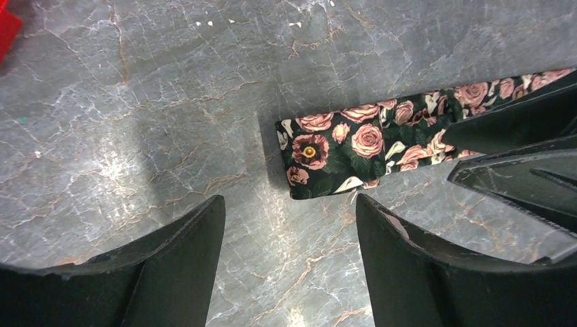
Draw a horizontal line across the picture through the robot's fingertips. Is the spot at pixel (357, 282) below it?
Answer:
Yes.
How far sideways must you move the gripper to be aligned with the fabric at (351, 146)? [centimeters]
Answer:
3.8 cm right.
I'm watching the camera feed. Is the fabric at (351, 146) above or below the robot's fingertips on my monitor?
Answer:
Above.
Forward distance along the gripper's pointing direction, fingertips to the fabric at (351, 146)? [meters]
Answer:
0.042 m.
